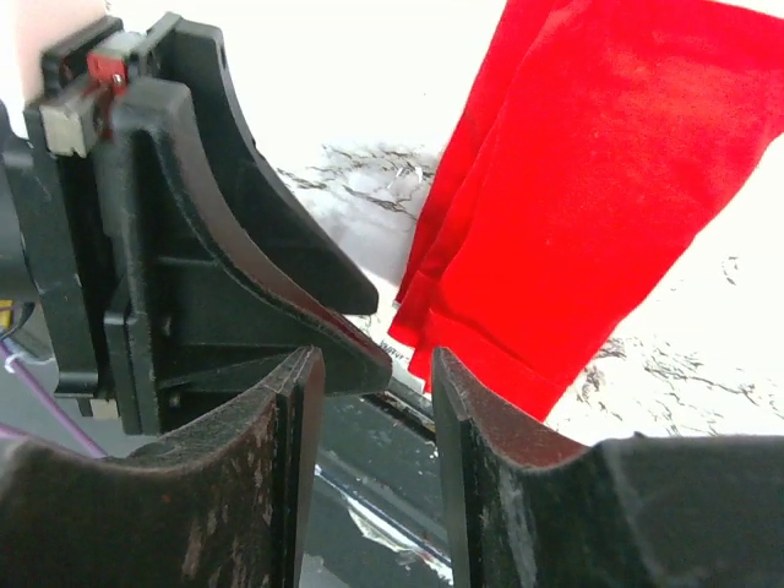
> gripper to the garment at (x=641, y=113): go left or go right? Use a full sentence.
To reach the garment at (x=641, y=113), the hand has to go right.
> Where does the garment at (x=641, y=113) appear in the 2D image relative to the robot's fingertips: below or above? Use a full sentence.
In the 2D image, the garment at (x=641, y=113) is above the robot's fingertips.
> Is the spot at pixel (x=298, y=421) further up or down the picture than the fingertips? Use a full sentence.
The spot at pixel (x=298, y=421) is further down in the picture.
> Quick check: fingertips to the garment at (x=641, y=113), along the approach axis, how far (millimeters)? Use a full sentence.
For the fingertips to be even with the garment at (x=641, y=113), the arm must advance 76mm.
